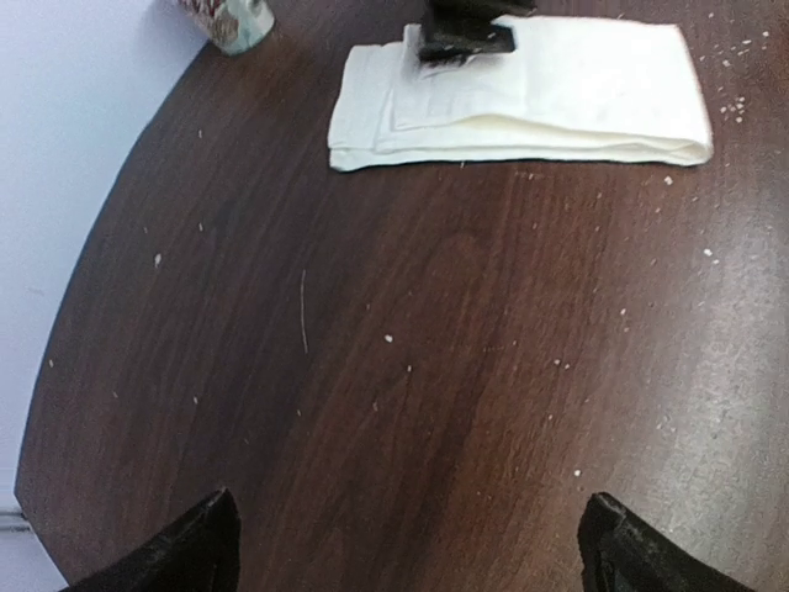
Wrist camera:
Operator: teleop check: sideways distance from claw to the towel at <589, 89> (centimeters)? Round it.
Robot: 12 cm right
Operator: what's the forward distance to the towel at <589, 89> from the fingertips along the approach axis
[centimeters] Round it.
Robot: 21 cm
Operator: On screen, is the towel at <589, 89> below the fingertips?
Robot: no
